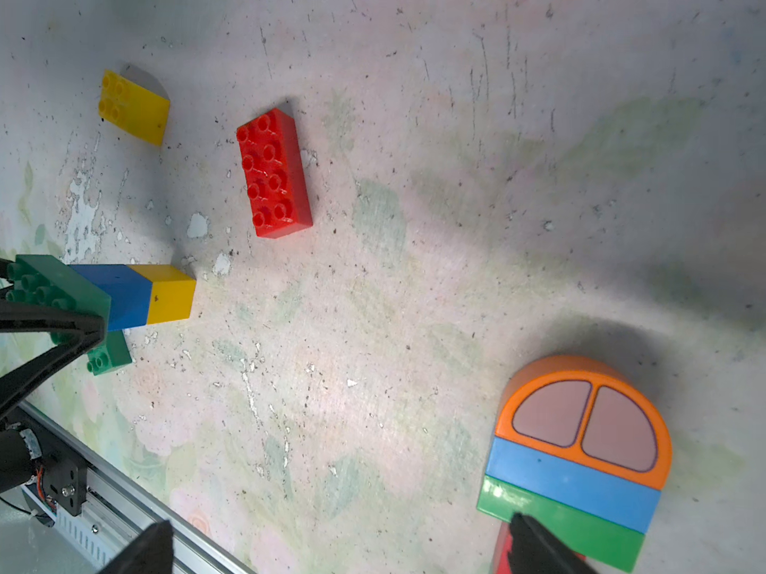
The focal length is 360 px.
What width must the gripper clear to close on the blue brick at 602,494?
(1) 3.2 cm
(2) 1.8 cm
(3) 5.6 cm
(2) 1.8 cm

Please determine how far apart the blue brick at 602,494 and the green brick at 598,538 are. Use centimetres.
1.9 cm

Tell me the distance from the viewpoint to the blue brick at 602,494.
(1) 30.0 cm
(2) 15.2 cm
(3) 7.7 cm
(2) 15.2 cm

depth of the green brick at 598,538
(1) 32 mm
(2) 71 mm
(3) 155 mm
(3) 155 mm

